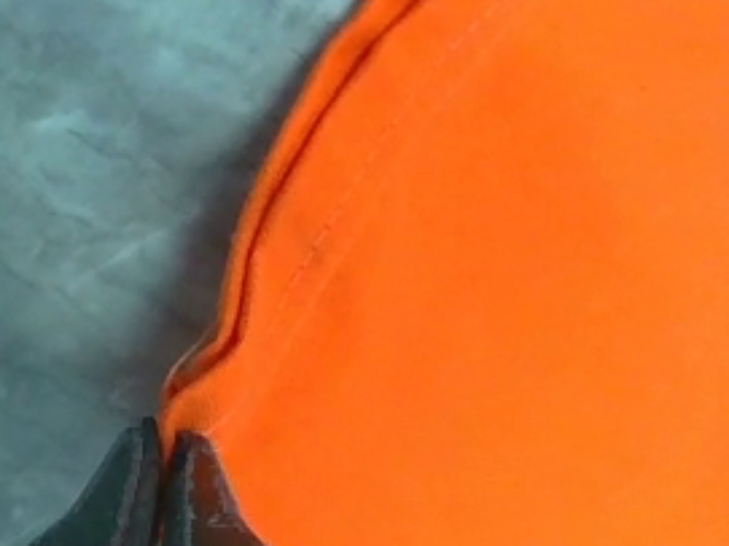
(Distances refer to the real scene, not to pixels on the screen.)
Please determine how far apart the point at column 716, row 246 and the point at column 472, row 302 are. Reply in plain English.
The distance from the point at column 716, row 246 to the point at column 472, row 302 is 5.7 cm.
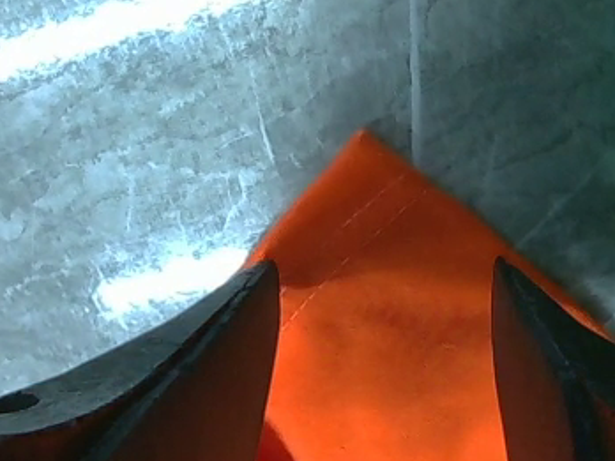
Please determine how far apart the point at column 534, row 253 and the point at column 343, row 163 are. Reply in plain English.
The distance from the point at column 534, row 253 to the point at column 343, row 163 is 4.6 cm.
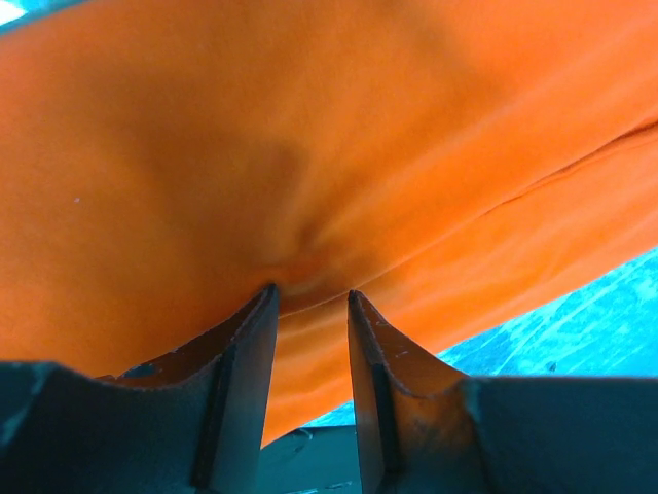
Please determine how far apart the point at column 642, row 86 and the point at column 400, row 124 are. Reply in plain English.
The distance from the point at column 642, row 86 to the point at column 400, row 124 is 10.8 cm.
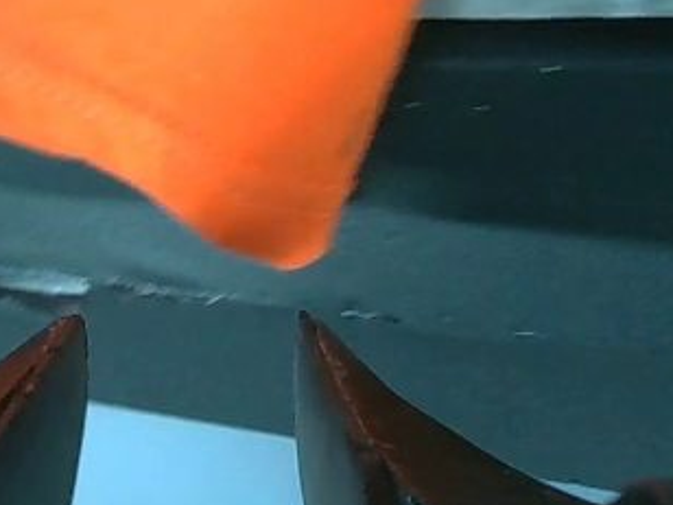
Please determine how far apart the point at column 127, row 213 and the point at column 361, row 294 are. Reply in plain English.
The distance from the point at column 127, row 213 to the point at column 361, row 294 is 5.4 cm.
